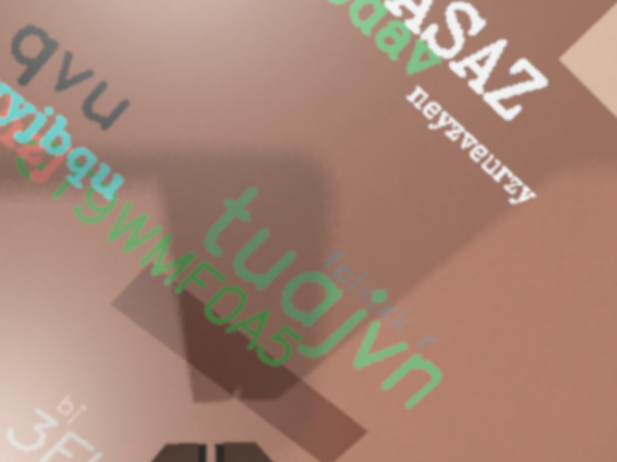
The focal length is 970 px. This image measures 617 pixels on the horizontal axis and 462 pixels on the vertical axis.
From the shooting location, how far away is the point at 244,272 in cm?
11.8

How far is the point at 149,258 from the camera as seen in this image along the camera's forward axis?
115 millimetres

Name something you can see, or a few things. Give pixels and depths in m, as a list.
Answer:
- book [242,210]: 0.114 m

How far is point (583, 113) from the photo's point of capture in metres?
0.114

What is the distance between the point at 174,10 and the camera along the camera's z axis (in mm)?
104

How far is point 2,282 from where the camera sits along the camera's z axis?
4.51 inches

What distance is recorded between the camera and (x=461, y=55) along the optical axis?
4.32 inches

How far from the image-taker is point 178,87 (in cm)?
10.7

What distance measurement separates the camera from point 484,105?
113 millimetres
